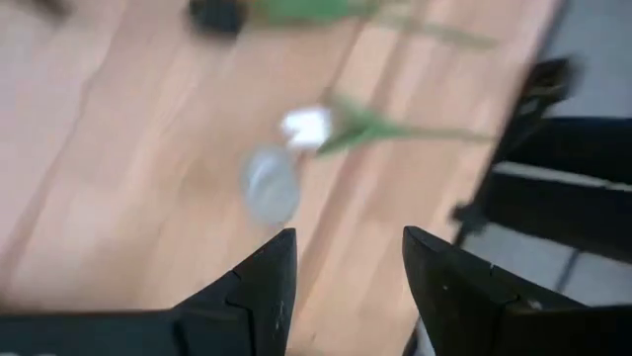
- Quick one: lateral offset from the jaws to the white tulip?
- left 0.8 in
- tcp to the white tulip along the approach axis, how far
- about 8.8 in
